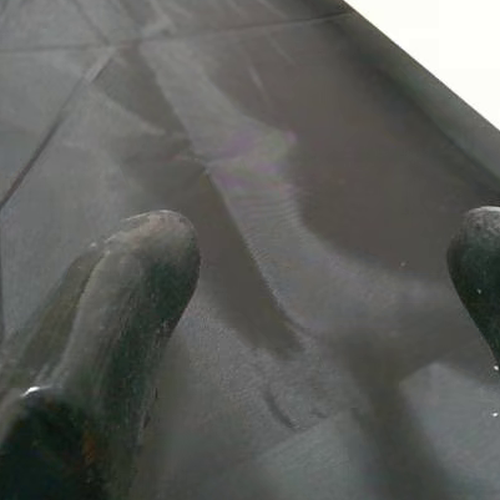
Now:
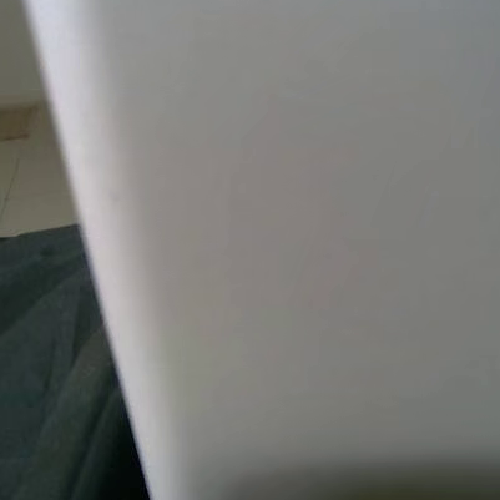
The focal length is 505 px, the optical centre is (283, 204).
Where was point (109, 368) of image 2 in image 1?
on the gripper
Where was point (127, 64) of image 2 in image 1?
out of view
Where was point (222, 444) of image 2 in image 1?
out of view
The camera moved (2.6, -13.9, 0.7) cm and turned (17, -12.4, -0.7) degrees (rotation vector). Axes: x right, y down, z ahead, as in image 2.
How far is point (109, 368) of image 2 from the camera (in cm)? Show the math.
Match in image 1: it moves with the camera, so can't triangulate
Depth ≈ 6.9 cm
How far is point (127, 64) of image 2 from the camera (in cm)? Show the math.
Match in image 1: out of view, so can't triangulate
Depth ≈ 4.7 cm
